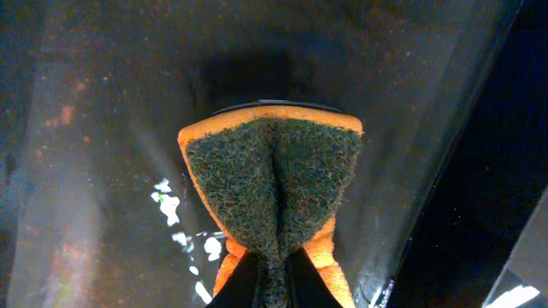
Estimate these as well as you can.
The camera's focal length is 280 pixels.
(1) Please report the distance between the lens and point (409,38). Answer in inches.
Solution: ~4.1 inches.
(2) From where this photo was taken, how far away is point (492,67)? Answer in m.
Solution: ~0.109 meters.
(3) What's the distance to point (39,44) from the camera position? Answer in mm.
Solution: ~91 millimeters.
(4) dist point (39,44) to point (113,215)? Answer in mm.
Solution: ~65 millimeters.
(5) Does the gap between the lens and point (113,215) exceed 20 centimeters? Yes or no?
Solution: No.
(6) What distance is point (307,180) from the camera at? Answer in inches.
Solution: ~3.3 inches.
